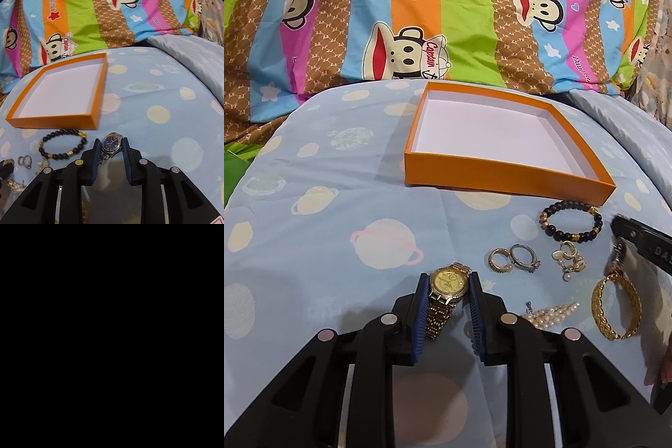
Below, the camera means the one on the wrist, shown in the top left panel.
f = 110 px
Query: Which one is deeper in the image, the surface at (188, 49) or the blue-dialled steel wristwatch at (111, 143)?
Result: surface at (188, 49)
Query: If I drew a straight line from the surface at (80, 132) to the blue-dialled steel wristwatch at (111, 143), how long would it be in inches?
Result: 1.8
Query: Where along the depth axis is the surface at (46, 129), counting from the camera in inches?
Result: 5.9
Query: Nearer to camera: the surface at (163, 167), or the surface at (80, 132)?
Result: surface at (163, 167)
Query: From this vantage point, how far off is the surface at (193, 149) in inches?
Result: 4.0
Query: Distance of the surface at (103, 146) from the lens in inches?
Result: 4.6
